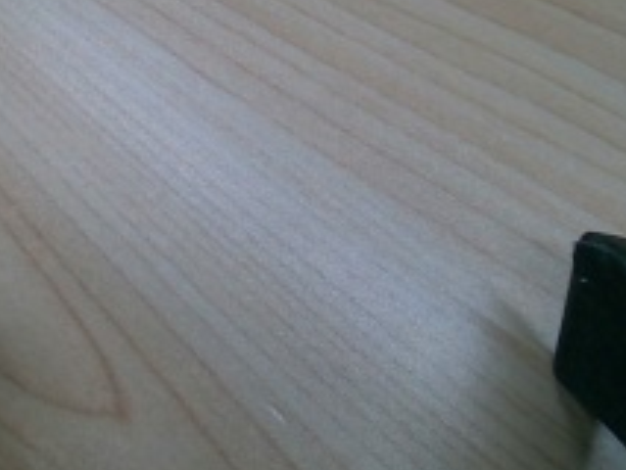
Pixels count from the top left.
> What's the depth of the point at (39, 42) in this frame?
Its depth is about 11.3 centimetres.
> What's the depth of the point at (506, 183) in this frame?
Its depth is about 11.8 centimetres.
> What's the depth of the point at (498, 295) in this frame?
Its depth is about 10.8 centimetres.
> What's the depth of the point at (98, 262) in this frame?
Its depth is about 9.7 centimetres.
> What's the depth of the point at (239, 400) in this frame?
Its depth is about 9.3 centimetres.
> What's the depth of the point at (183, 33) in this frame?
Its depth is about 12.0 centimetres.
